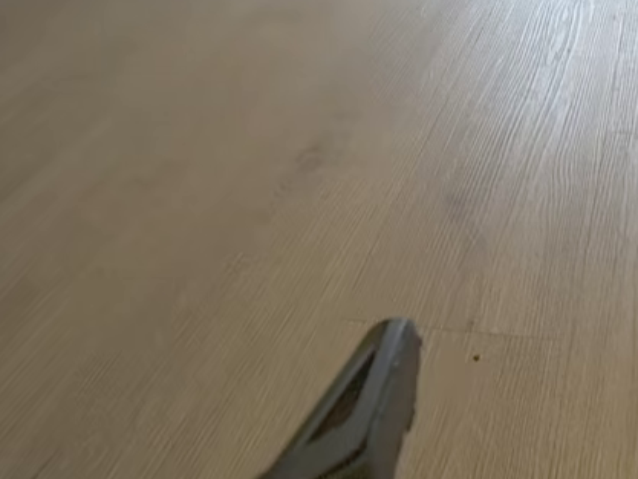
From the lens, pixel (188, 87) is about 0.97 meters away.
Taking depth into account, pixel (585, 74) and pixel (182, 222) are 0.47 meters apart.
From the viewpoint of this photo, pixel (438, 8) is 1.05 meters away.
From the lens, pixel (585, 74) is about 0.85 meters away.
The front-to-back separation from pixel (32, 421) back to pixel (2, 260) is 0.16 meters.
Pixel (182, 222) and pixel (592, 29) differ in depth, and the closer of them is pixel (182, 222).
